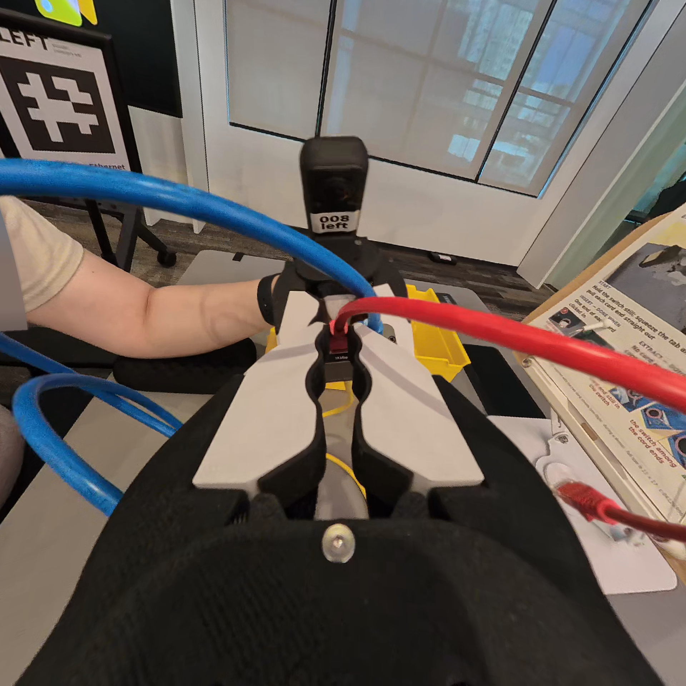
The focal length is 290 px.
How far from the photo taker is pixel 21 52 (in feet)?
1.777

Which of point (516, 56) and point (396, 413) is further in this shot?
point (516, 56)

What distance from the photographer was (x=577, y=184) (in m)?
2.722

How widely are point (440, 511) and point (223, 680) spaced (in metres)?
0.043

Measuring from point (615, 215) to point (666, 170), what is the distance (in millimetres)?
870

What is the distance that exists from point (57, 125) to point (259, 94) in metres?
2.150

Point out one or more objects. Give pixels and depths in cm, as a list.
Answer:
- yellow bin [438, 345]: 50.0 cm
- instruction board [604, 302]: 33.7 cm
- switch [339, 365]: 15.4 cm
- red plug [338, 339]: 14.0 cm

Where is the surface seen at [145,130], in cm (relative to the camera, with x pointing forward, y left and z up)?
(206.9, 141.7, 153.0)

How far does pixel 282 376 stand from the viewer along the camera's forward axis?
0.095 meters

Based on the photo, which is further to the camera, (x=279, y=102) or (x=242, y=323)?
(x=279, y=102)

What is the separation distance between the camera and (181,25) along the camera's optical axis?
177.7cm

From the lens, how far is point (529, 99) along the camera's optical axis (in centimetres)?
240.9

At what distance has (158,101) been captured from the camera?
106.6cm

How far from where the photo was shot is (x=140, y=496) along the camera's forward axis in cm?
6.1

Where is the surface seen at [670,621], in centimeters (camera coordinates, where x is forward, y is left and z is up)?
(30.7, -34.9, -29.7)

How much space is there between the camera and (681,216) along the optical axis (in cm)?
30.4

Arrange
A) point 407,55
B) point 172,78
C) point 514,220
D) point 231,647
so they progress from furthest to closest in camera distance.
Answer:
point 514,220 > point 407,55 > point 172,78 > point 231,647

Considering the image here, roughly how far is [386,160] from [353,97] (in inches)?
21.06
